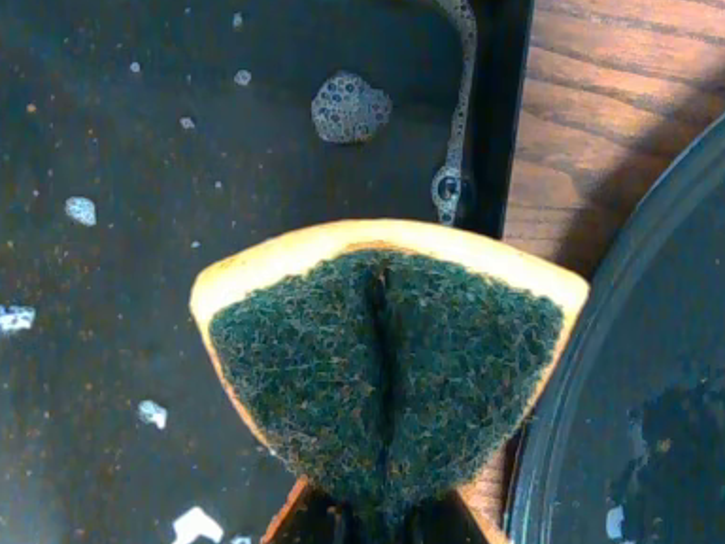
what's the gap in depth from the spot at pixel <478, 374> to the spot at pixel <57, 429>
In inches, please. Round it. Write numbers in words.

four inches

Checking: how far is the spot at pixel <448, 218> from my camera right now in inches? Round it. Write numbers in words.

seven inches

From the camera, how far is the spot at pixel <431, 274> in inches? Round it. Write numbers in words.

three inches

Is the spot at pixel <635, 412> less than 4 inches from the camera? Write 1 for yes and 0 for no.

0

The spot at pixel <578, 42> is how far from the camera in inches? Round it. Write numbers in words.

eight inches

Could you estimate how far the spot at pixel <235, 235> is from the camera in inches? Round it. Write numbers in words.

seven inches

What's the distance between the spot at pixel <235, 235> and the spot at pixel <431, 274> in inches? Round it. Write numbers in words.

five inches

What is the direct line distance between the spot at pixel <635, 412> and the spot at pixel <57, 429> in inches? Round it. Write numbers in words.

seven inches

